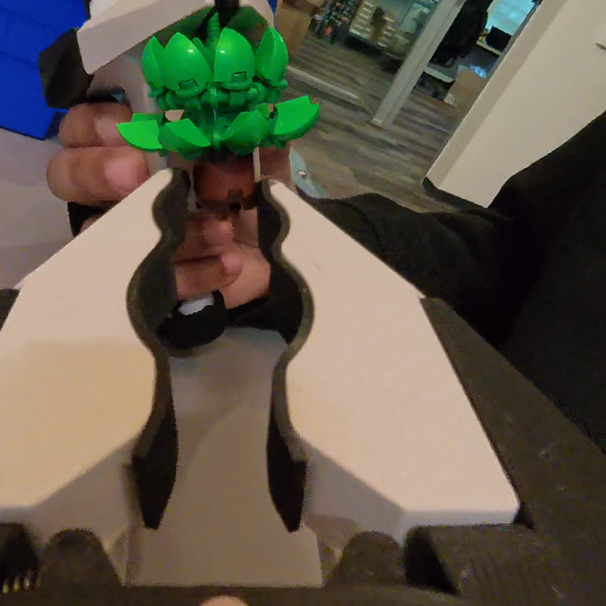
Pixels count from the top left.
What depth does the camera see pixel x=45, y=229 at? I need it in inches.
around 11.6 in
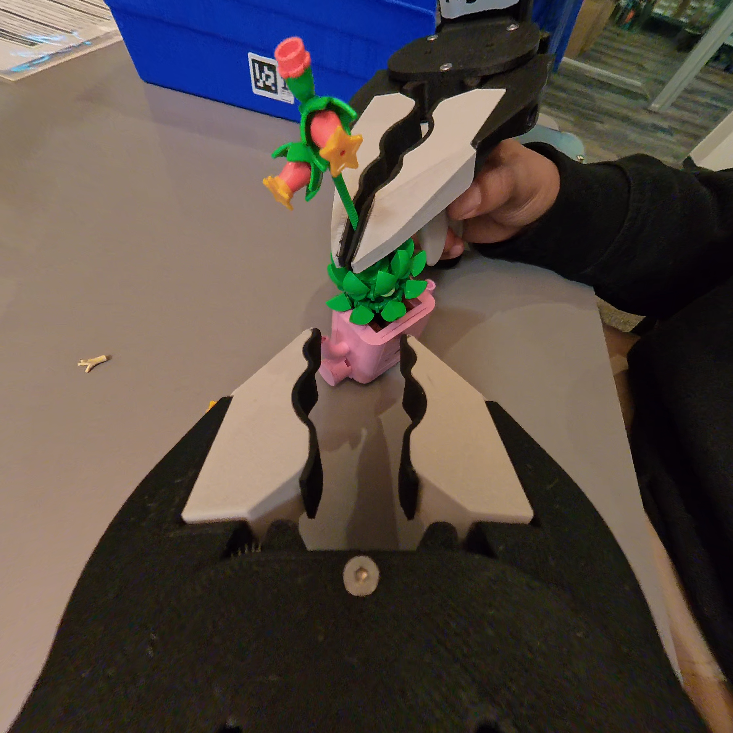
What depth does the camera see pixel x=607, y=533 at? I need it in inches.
around 2.4 in
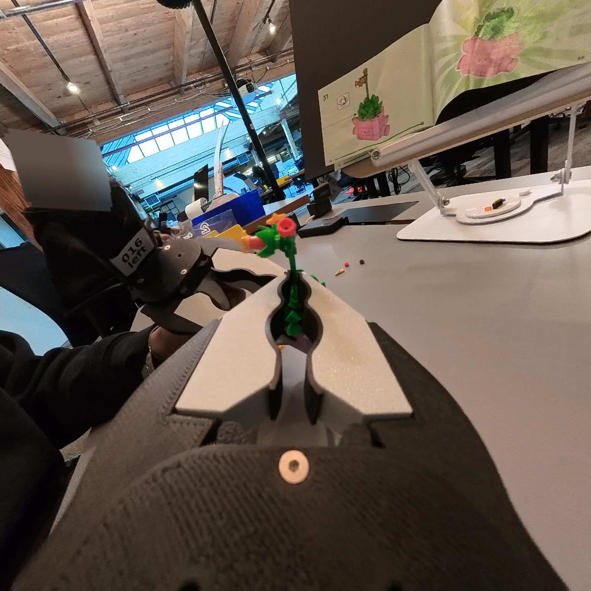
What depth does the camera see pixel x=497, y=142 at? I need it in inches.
around 62.1 in
